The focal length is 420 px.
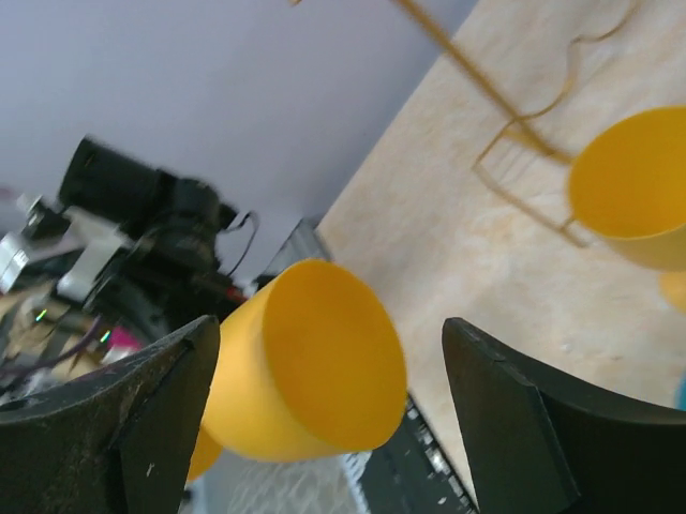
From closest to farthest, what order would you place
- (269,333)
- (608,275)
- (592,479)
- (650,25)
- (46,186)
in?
1. (592,479)
2. (269,333)
3. (608,275)
4. (650,25)
5. (46,186)

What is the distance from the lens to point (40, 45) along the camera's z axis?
59.7 cm

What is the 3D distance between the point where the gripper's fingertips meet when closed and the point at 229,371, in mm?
67

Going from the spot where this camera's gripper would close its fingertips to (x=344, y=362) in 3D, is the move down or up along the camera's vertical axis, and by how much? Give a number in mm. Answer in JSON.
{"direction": "down", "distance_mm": 31}

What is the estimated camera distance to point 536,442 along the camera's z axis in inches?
3.13

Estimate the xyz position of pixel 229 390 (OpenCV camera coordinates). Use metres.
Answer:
(-0.050, 0.058, 0.187)

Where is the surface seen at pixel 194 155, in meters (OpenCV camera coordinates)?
(-0.265, -0.187, 0.748)

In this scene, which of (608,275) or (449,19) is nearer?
(608,275)

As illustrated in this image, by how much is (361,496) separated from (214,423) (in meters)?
0.369

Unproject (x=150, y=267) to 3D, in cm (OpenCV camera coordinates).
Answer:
(-13.6, 0.5, 29.6)

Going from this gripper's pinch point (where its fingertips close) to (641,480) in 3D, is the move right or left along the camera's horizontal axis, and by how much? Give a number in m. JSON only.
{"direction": "right", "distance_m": 0.044}

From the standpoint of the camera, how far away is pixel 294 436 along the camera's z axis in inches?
6.93

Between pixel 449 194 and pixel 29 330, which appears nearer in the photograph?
pixel 449 194

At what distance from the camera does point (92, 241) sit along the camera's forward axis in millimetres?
282

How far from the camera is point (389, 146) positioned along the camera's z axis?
739 millimetres

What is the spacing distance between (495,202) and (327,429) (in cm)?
41.0

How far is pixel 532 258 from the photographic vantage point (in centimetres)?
44.6

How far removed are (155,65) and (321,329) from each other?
63.2 cm

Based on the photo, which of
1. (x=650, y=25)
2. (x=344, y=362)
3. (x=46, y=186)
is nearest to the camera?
(x=344, y=362)

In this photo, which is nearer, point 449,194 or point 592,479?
point 592,479

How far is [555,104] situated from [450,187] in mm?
160

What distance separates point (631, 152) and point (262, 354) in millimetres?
253

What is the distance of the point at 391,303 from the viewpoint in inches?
23.07

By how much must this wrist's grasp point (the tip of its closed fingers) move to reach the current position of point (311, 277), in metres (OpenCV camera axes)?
(-0.011, -0.012, 0.054)

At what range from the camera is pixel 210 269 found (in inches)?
12.62

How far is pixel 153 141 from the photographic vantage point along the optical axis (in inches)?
28.09

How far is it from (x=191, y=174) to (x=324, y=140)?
25.6cm
